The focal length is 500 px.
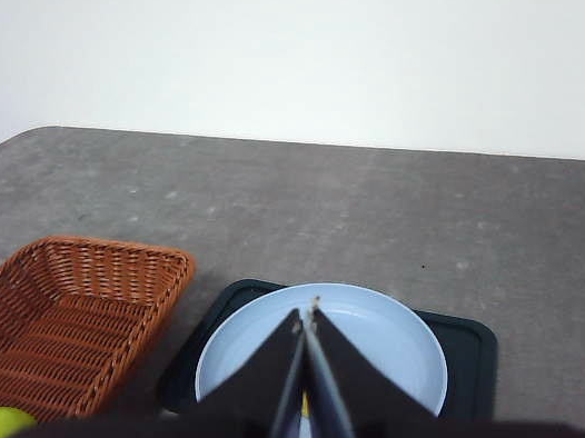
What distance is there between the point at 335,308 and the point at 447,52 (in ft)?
1.381

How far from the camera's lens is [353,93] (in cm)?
76.9

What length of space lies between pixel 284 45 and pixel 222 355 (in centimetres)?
51.0

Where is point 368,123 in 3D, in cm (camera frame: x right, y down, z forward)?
(12.0, -14.9, 78.6)

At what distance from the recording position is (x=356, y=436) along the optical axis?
72 millimetres

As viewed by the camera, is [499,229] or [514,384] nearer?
[514,384]

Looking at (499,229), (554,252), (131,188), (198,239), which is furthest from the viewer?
(131,188)

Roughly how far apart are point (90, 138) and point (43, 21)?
20.9 centimetres

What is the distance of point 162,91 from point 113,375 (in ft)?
2.039

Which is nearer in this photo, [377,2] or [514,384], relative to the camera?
[514,384]

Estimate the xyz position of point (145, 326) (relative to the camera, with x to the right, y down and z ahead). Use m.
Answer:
(-0.120, 0.088, 0.411)

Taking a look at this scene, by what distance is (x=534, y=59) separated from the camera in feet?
2.157

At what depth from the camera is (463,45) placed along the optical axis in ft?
2.226

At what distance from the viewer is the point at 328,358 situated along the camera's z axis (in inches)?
3.92

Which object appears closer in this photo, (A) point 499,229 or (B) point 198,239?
(A) point 499,229

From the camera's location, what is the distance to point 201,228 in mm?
645

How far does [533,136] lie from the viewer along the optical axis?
2.330 ft

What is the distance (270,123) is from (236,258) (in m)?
0.335

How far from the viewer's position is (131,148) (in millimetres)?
884

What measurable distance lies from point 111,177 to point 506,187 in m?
0.580

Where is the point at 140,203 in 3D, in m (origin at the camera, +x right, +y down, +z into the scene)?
(-0.214, -0.021, 0.713)

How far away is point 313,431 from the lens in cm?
11.3

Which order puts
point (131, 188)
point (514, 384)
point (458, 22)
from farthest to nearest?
point (131, 188)
point (458, 22)
point (514, 384)
